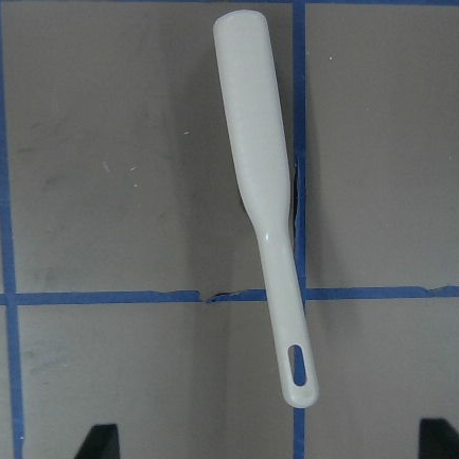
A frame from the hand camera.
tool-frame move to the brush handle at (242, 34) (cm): 0.5 left / 19.0 up / 19.7 forward
